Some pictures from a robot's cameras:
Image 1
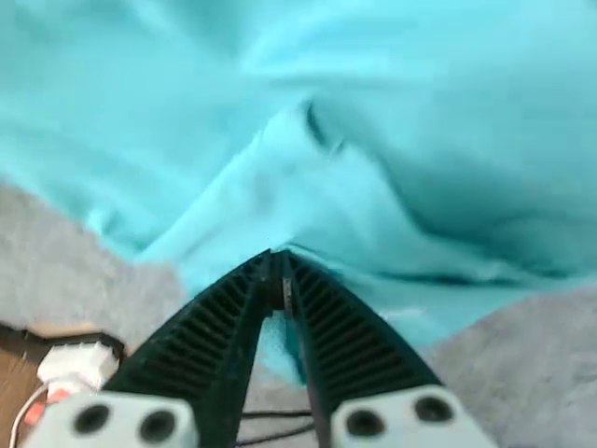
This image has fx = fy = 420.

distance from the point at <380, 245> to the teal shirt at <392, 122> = 0.043 m.
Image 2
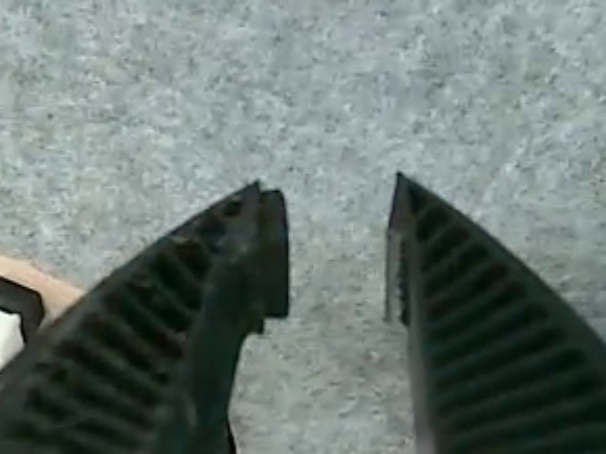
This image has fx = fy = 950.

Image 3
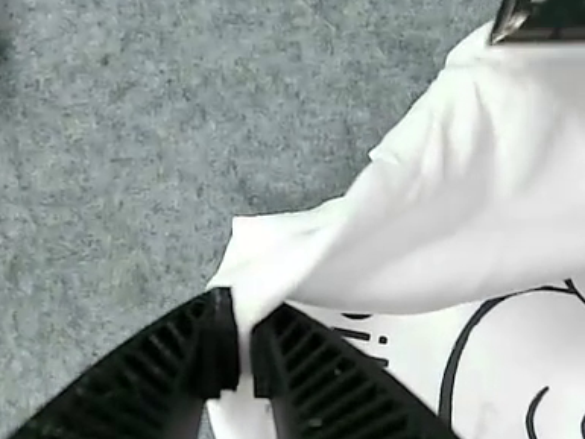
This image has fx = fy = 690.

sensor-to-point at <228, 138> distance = 0.236 m.
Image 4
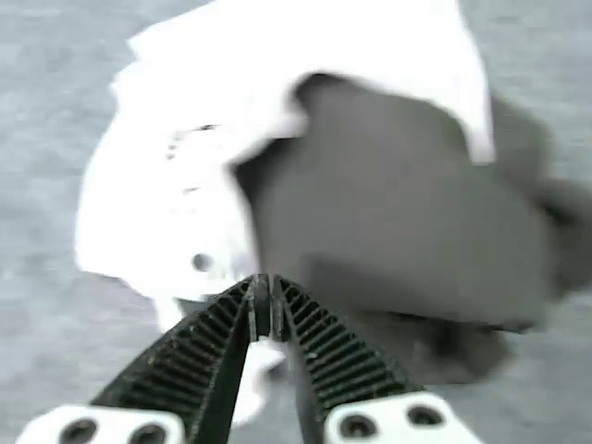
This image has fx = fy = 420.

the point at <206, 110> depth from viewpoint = 0.222 m.
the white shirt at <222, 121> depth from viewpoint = 0.221 m.
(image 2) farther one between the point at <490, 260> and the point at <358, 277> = The point at <358, 277>.
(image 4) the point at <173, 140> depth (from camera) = 0.220 m.
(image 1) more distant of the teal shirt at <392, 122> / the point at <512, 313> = The point at <512, 313>.
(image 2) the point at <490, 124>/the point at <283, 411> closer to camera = The point at <490, 124>.
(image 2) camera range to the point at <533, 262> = 0.242 m.
